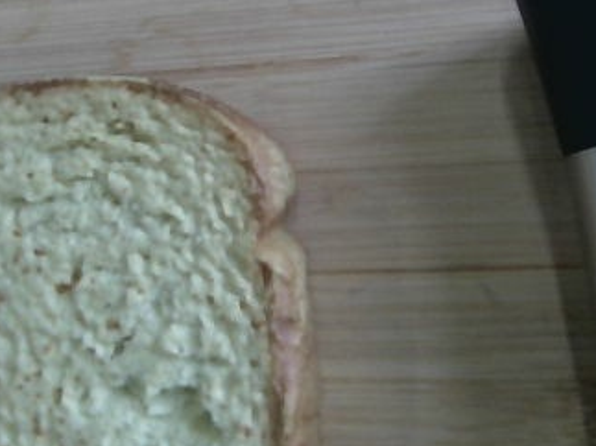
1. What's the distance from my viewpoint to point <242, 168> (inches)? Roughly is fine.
7 inches.
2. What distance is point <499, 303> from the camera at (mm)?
177 millimetres.
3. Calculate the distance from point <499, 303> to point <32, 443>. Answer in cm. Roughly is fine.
10 centimetres.
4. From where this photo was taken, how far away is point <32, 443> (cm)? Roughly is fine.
18 centimetres.
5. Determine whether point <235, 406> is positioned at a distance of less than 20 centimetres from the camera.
Yes.
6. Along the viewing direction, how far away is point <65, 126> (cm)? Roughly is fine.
18 centimetres.
